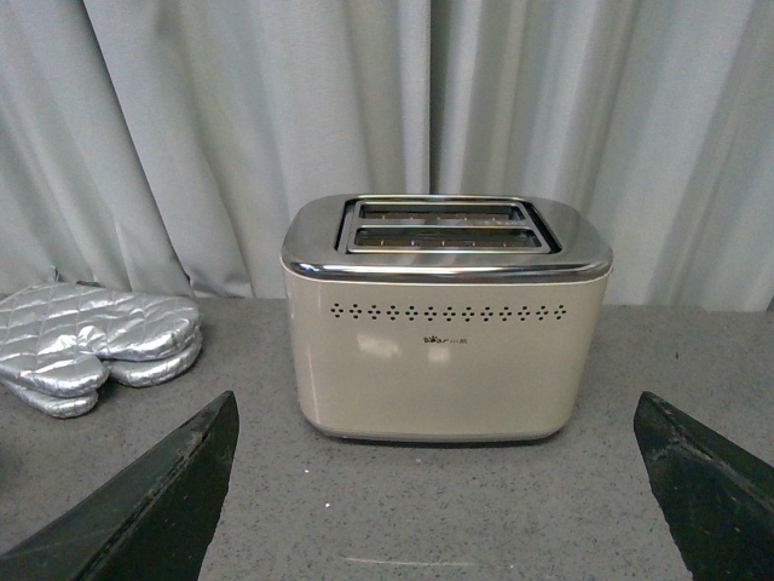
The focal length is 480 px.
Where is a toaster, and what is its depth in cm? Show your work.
Position in the image: (444, 311)
Edges: (289, 318), (596, 318)
Size in the image = 596 − 289 = 307 px
Actual size ≈ 23.0 cm
Depth = focal length × actual size / size in the image = 480 × 23.0 / 307 = 36.0 cm
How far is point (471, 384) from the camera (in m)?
0.38
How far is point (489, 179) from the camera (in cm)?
60.7
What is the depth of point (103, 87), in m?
0.50
